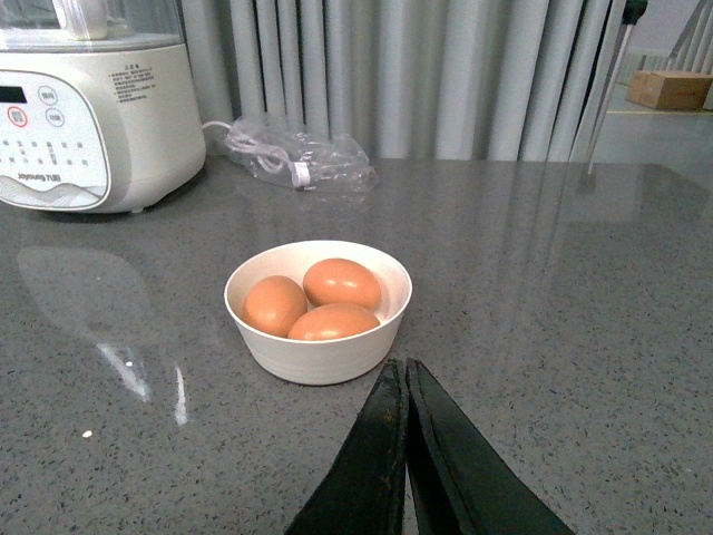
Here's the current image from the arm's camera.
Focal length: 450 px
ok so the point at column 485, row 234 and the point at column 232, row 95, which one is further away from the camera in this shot The point at column 232, row 95
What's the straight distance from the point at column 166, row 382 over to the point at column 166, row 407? 21 mm
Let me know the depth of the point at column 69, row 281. 374 mm
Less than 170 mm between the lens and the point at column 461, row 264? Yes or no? No
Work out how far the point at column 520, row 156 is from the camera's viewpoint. 689 mm
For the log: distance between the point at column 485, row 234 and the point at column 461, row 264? 72 mm
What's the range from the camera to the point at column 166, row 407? 255 mm
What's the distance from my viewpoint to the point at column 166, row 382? 273 mm
